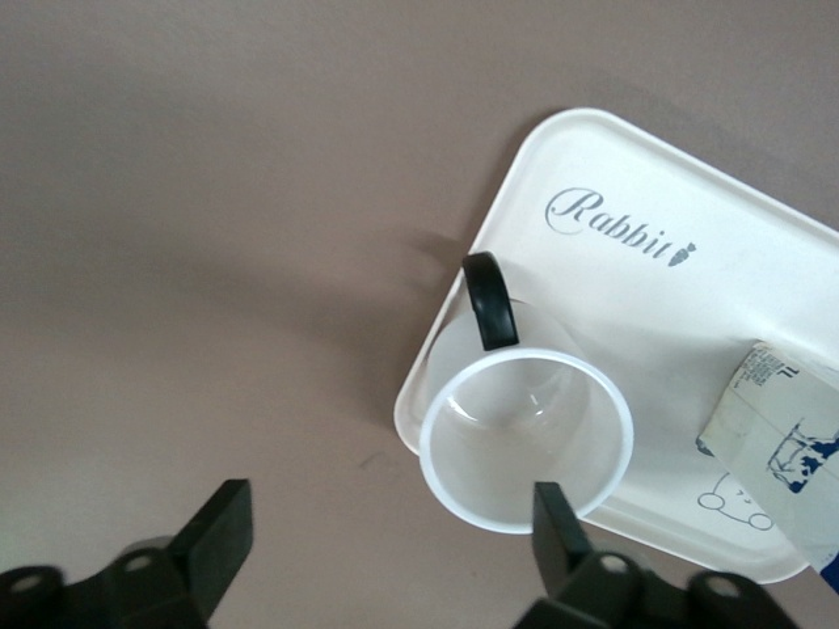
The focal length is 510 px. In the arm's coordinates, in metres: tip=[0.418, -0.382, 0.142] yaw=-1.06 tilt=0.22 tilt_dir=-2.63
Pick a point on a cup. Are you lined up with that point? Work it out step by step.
Cup: pixel (522, 413)
Going straight down, the gripper lands at: (405, 349)
Error right in the picture ≈ 0.071 m
Error up in the picture ≈ -0.041 m
Picture right, in the arm's axes = (cos(yaw), sin(yaw)) = (cos(-1.06), sin(-1.06)) = (0.489, -0.872)
Picture up, in the arm's axes = (-sin(yaw), cos(yaw)) = (0.872, 0.489)
Move = error right · picture right + error up · picture up = 0.071 · (0.489, -0.872) + (-0.041) · (0.872, 0.489) = (-0.001, -0.082) m
Target = tip + move = (0.418, -0.382) + (-0.001, -0.082) = (0.417, -0.464) m
Distance to move = √((-0.001)² + (-0.082)²) = 0.082 m
Lined up (within 0.02 m)? 0.082 ≥ 0.02, so no
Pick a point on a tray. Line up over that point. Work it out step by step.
Tray: pixel (669, 265)
Going straight down, the gripper lands at: (405, 349)
Error right in the picture ≈ 0.150 m
Error up in the picture ≈ 0.050 m
Picture right, in the arm's axes = (cos(yaw), sin(yaw)) = (cos(-1.06), sin(-1.06)) = (0.489, -0.872)
Picture up, in the arm's axes = (-sin(yaw), cos(yaw)) = (0.872, 0.489)
Move = error right · picture right + error up · picture up = 0.150 · (0.489, -0.872) + 0.050 · (0.872, 0.489) = (0.117, -0.106) m
Target = tip + move = (0.418, -0.382) + (0.117, -0.106) = (0.535, -0.488) m
Distance to move = √(0.117² + (-0.106)²) = 0.158 m
Lined up already (within 0.02 m)? 0.158 ≥ 0.02, so no
